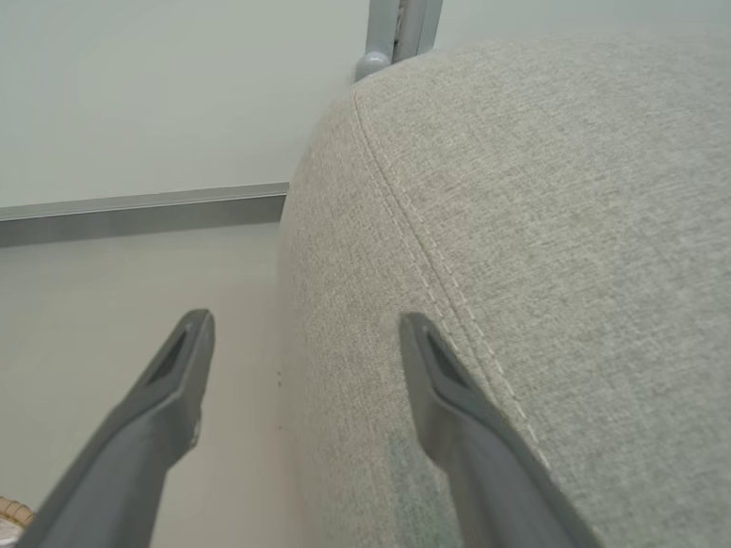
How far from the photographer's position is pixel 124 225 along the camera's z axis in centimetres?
62.4

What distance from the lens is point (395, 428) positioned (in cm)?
14.7

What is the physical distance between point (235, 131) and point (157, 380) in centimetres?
50.7

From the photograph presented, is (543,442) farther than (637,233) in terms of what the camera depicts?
No

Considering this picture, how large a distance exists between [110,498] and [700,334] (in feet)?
0.45

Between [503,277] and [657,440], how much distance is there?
0.188ft

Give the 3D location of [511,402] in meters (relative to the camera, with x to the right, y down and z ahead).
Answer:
(0.038, 0.034, 0.128)

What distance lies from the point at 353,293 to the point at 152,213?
1.845ft

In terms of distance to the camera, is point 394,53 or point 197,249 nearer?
point 394,53

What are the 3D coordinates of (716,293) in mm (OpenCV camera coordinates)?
(90, 5, 133)

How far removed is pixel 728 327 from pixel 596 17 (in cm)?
55.7

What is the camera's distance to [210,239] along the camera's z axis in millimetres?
621

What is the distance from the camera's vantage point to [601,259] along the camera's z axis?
0.477 ft

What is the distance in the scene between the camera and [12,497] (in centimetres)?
36.4

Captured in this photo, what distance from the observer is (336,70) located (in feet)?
1.71

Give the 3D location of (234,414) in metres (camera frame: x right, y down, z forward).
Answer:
(-0.132, 0.143, 0.449)

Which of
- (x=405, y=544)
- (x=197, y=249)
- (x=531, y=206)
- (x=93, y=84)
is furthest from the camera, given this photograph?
(x=197, y=249)

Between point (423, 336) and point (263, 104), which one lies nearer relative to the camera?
point (423, 336)

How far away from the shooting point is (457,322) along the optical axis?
0.15 meters

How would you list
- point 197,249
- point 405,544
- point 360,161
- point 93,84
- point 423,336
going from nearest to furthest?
point 423,336 < point 405,544 < point 360,161 < point 93,84 < point 197,249

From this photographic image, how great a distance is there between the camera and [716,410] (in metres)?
0.11

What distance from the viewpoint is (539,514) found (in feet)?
0.21
